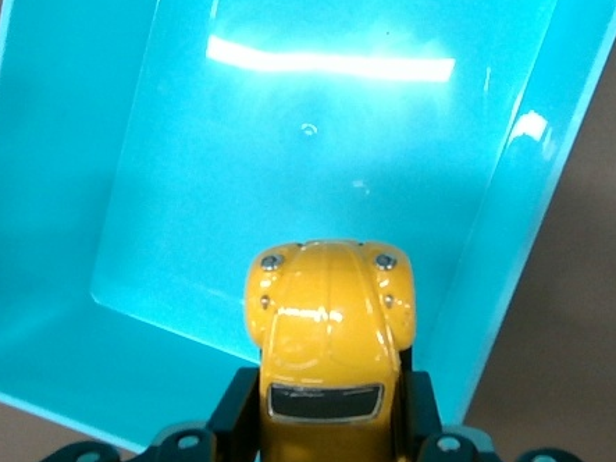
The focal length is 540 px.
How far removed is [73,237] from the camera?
0.34 metres

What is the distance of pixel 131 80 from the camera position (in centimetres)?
33.5

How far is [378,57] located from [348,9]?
3.3 centimetres

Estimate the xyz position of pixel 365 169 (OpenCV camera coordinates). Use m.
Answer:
(0.034, -0.037, 0.318)

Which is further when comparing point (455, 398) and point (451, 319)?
point (451, 319)

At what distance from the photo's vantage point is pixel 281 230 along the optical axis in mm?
337

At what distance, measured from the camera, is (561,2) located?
0.27 m

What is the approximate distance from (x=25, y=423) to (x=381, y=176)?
30.6cm

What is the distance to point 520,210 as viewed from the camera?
22.8cm

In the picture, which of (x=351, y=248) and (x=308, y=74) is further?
(x=308, y=74)

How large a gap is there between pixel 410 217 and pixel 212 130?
0.13 m

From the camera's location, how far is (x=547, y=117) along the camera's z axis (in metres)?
0.23

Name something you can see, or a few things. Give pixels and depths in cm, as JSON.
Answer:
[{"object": "car", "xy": [327, 334], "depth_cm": 14.2}]

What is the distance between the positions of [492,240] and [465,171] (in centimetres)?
6.0

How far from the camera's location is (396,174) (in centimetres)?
31.4

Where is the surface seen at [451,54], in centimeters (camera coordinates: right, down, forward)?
(8.1, -9.9, 29.4)

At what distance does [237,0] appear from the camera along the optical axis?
317 millimetres

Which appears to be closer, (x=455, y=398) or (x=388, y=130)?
(x=455, y=398)
